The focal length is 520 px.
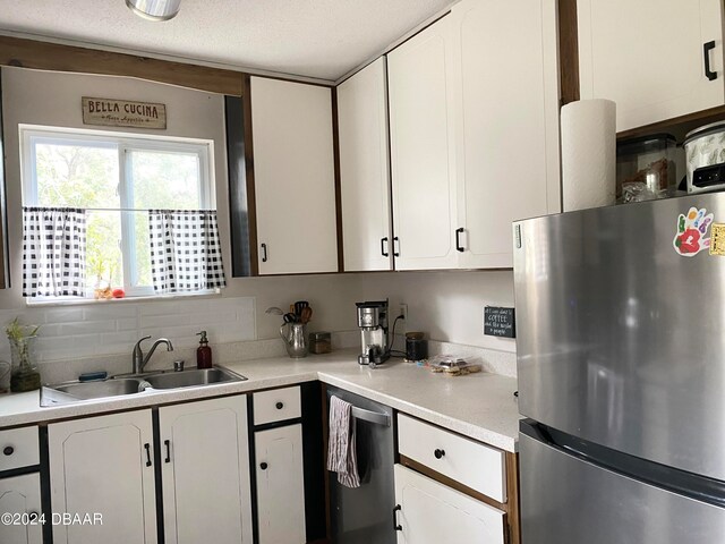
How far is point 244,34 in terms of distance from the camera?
226 centimetres

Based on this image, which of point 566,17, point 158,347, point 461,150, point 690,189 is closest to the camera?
point 690,189

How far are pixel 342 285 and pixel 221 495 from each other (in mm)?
1377

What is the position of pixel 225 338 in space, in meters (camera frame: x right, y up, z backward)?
(-0.74, -0.36, -2.83)

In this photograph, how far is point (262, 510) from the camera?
2.33 meters

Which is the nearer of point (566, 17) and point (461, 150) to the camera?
point (566, 17)

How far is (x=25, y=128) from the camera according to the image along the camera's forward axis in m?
2.42

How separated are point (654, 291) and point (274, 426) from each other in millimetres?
1779

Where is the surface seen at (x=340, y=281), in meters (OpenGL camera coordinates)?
(-0.13, -0.06, -3.17)

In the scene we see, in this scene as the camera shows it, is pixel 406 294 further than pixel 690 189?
Yes

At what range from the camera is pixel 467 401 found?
1794 mm

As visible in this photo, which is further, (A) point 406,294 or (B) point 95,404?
(A) point 406,294

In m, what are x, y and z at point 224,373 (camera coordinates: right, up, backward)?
(-0.68, -0.50, -2.57)

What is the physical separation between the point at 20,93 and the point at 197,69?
79 centimetres

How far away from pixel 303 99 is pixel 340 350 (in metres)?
1.42

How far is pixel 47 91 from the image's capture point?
2.43 meters

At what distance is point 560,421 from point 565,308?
27 centimetres

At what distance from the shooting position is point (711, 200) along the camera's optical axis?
902 millimetres

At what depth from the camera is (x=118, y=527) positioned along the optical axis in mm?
2033

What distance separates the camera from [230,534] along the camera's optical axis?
7.41 feet

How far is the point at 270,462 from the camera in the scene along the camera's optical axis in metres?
2.34

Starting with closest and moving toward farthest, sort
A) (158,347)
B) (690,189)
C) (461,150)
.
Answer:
(690,189)
(461,150)
(158,347)

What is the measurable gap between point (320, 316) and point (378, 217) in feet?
2.92
